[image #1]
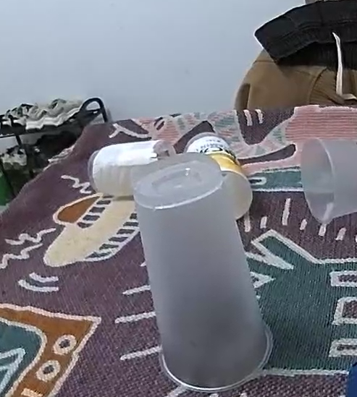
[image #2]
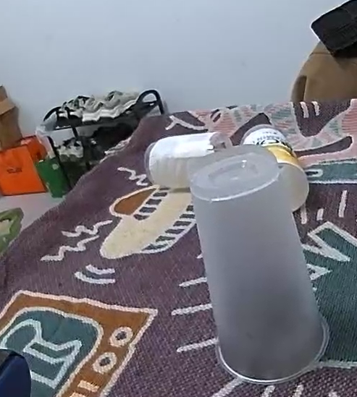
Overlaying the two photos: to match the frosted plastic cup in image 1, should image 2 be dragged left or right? left
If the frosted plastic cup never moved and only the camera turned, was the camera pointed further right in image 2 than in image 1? no
